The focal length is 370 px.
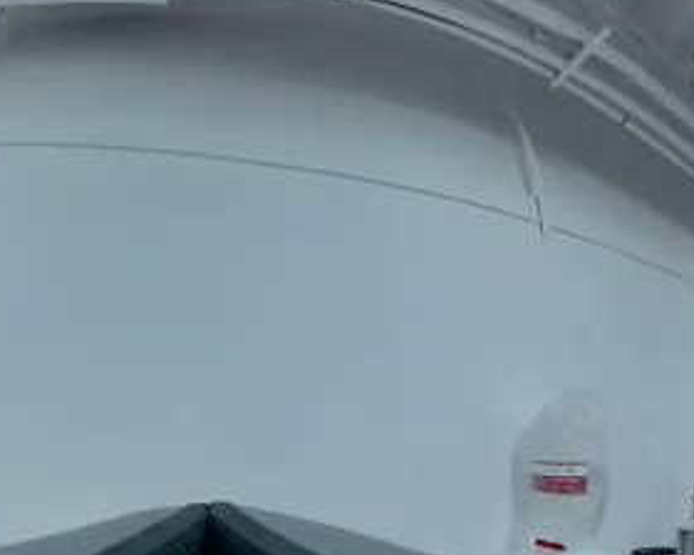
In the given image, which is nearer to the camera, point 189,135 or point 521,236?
point 189,135

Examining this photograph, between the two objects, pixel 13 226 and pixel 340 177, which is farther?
pixel 340 177

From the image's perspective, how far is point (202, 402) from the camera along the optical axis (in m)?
0.981

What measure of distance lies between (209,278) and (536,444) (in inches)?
49.04

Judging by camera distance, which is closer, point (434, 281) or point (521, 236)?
point (434, 281)

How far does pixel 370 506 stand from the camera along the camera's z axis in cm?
106.1

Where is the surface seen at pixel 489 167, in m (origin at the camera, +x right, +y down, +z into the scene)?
(0.681, -0.513, 1.828)

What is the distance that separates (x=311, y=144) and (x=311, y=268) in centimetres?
54.2

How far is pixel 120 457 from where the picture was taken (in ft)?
2.728

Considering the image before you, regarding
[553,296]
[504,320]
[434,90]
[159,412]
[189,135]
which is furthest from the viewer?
[434,90]

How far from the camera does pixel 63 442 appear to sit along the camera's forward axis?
0.778m

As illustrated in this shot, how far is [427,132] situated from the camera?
176.6 cm

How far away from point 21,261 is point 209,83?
3.505ft

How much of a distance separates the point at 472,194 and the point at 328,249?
76.3cm

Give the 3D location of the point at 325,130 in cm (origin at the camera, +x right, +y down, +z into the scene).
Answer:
(-6.5, -60.8, 154.9)

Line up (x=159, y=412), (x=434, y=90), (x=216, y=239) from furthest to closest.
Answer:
(x=434, y=90) → (x=216, y=239) → (x=159, y=412)

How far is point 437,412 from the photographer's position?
1260mm

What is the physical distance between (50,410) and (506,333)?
161.7 centimetres

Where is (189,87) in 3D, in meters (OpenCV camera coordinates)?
(-0.604, -0.820, 1.412)

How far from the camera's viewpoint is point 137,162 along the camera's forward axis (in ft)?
3.907

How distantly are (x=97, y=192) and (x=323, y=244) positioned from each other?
81.7 cm

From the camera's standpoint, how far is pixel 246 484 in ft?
3.103

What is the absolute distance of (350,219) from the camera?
141.1 centimetres
